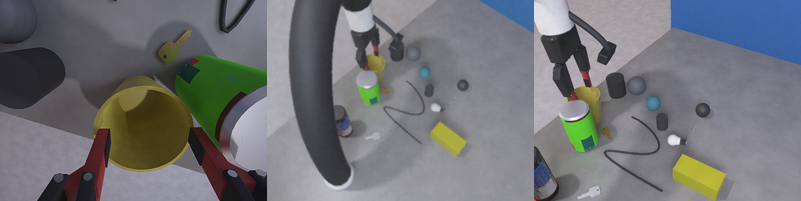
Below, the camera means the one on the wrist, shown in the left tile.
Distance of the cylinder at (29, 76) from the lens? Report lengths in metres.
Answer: I'd say 0.146 metres.
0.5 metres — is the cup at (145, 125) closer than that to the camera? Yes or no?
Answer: Yes
